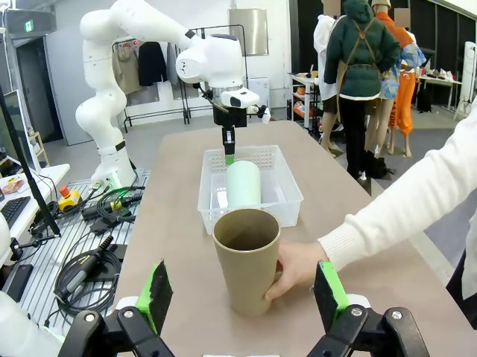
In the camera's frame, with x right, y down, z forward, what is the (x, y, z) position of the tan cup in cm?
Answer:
[0.7, 6.9, 38.7]
